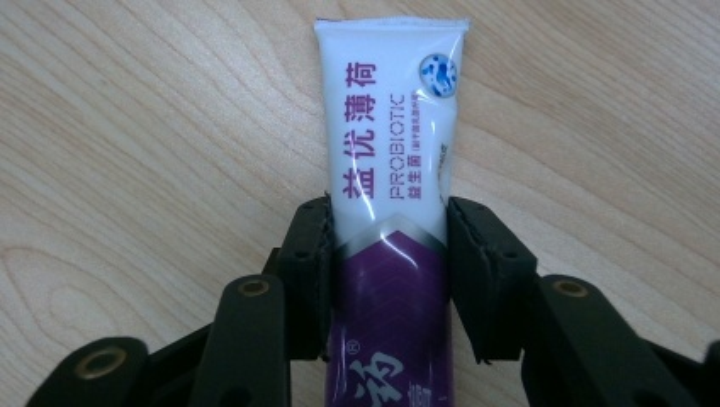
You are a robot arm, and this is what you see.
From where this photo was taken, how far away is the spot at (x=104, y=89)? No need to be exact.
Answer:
The camera is 12cm from the spot at (x=104, y=89).
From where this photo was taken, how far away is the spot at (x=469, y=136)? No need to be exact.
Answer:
The camera is 12cm from the spot at (x=469, y=136).
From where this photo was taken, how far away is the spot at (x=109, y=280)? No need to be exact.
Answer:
The camera is 11cm from the spot at (x=109, y=280).
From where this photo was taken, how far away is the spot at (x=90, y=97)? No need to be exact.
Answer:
The camera is 12cm from the spot at (x=90, y=97).
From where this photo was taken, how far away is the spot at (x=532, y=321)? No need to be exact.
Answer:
The camera is 7cm from the spot at (x=532, y=321).
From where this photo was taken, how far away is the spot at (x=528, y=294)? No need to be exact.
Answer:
The camera is 7cm from the spot at (x=528, y=294).
